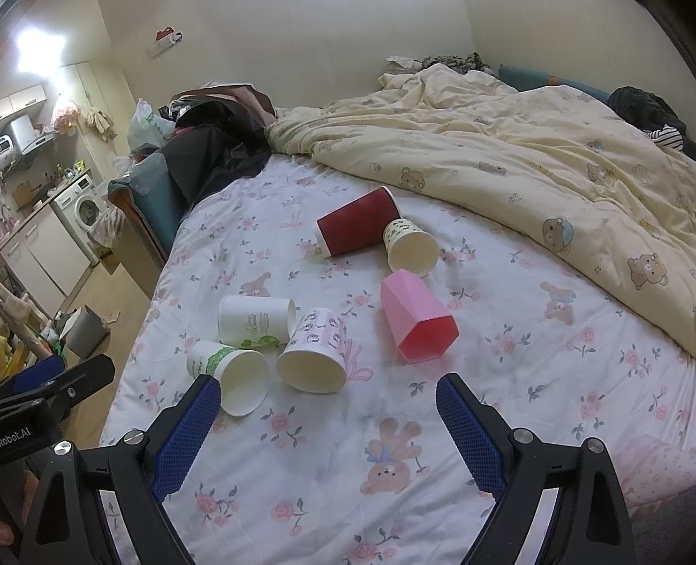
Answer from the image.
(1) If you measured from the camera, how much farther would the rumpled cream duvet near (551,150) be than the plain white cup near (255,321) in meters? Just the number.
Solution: 0.155
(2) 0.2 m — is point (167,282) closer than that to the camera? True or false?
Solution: false
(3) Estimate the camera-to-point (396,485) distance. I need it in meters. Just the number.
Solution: 0.197
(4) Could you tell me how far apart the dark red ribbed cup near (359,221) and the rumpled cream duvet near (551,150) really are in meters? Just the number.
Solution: 0.472
